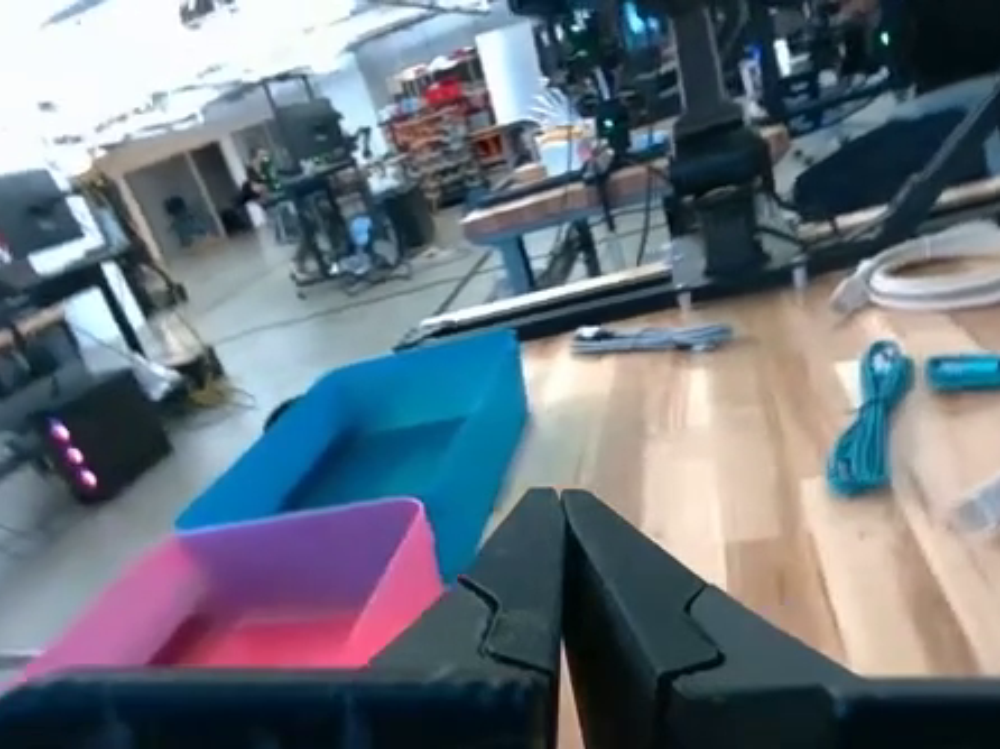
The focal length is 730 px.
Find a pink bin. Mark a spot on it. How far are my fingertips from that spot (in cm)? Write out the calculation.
Where the fingertips would meet: at (565, 536), depth ≈ 11.0 cm
Pink bin: at (292, 590), depth ≈ 42.8 cm
Forward = object depth - fingertip depth = 42.8 - 11.0 = 31.8 cm
Right of the fingertips ≈ -13.1 cm
Down from the fingertips ≈ 8.8 cm
Distance = √(forward² + right² + down²) = √(31.8² + (-13.1)² + 8.8²) = 35.5 cm
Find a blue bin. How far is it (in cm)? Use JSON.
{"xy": [400, 427], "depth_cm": 65.9}
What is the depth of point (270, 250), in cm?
544.5
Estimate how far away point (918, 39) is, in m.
1.628
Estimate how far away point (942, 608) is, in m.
0.297
